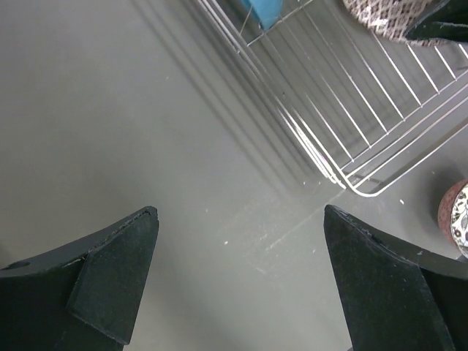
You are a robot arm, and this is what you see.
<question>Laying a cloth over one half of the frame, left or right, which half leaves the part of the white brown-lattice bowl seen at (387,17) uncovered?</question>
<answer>left</answer>
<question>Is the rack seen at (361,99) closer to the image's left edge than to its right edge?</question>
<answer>no</answer>
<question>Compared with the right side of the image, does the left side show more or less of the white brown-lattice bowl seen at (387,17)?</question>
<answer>less</answer>
